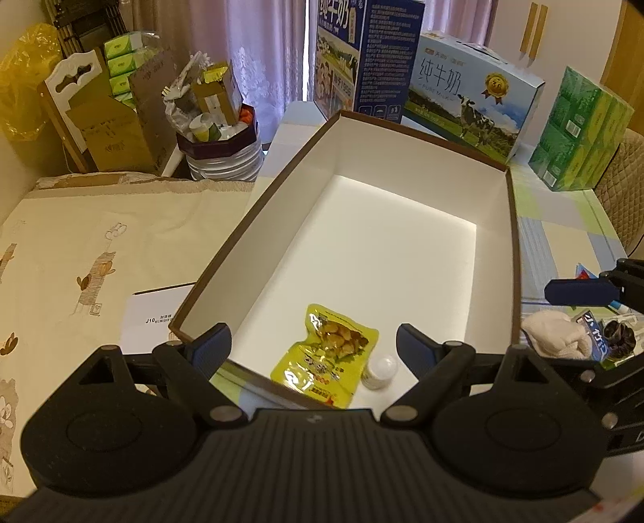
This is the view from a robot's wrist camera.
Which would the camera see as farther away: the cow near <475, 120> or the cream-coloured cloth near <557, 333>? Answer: The cow.
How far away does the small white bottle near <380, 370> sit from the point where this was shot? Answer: 24.2 cm.
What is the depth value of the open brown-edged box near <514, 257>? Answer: 24.3 cm.
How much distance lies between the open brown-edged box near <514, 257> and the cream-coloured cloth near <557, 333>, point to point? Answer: 13.8 cm.
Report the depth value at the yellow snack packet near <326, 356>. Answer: 28.1 cm.
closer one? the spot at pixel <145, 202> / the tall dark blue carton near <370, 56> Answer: The tall dark blue carton near <370, 56>.
